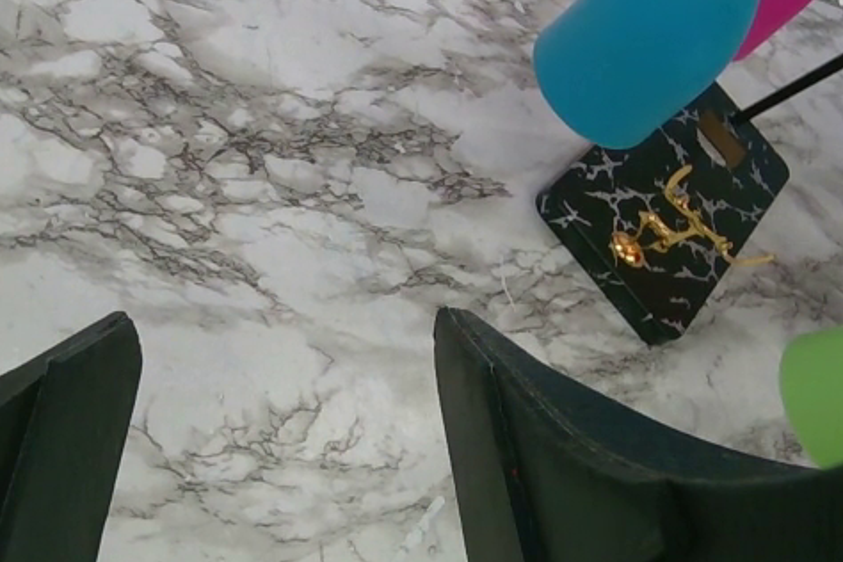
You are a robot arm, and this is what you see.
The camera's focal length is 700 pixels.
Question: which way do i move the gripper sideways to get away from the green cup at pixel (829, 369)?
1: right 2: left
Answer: 2

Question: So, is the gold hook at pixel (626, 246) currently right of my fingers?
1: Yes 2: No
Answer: 1

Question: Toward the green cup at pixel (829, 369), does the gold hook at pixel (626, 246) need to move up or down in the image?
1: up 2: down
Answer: 2

